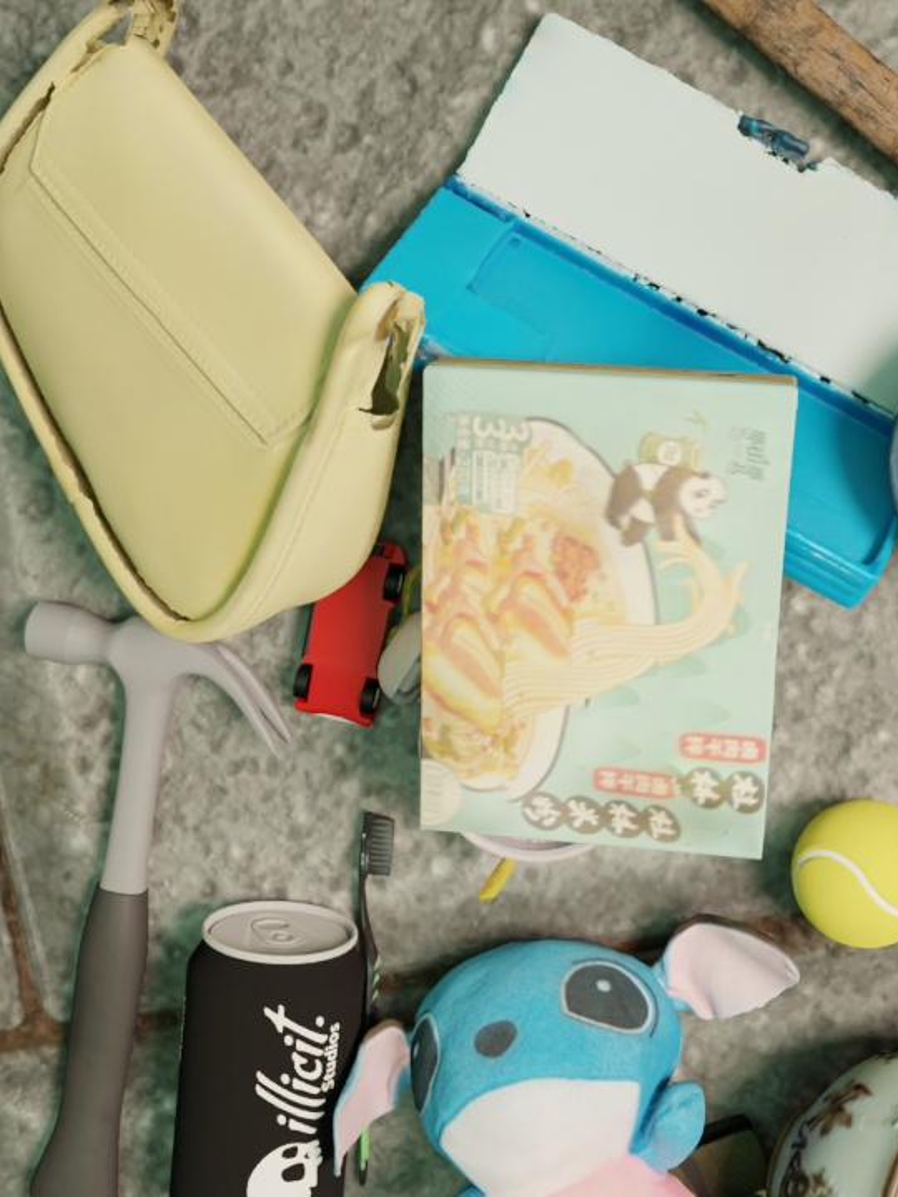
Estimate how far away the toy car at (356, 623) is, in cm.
70.3
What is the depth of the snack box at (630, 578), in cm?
61.2
